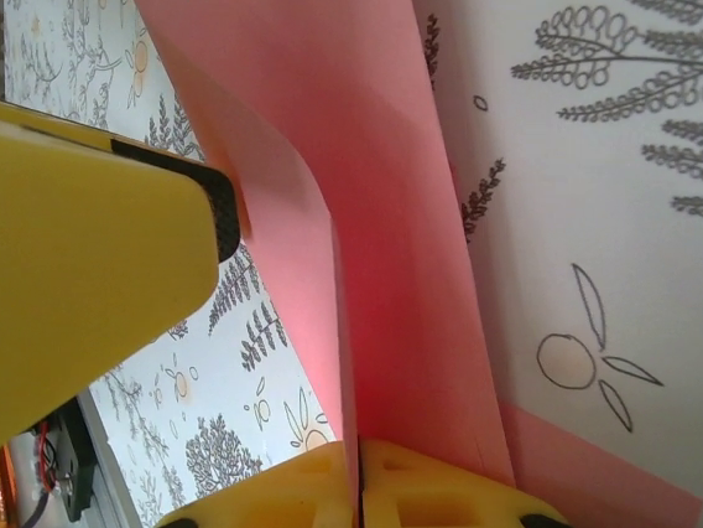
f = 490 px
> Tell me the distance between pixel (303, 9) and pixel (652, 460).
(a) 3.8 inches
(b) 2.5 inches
(a) 3.8 inches
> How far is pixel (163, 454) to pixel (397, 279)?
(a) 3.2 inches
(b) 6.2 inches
(b) 6.2 inches
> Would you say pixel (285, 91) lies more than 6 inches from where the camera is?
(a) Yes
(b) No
(b) No
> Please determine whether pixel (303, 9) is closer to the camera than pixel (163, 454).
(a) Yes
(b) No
(a) Yes
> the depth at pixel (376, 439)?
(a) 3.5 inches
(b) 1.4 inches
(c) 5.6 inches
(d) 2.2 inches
(a) 3.5 inches
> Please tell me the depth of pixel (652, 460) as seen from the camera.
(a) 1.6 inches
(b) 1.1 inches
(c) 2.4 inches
(c) 2.4 inches
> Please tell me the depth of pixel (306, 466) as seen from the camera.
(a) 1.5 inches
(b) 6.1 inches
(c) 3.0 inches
(c) 3.0 inches
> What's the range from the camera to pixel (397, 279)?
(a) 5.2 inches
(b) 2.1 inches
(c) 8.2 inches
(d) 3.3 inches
(d) 3.3 inches
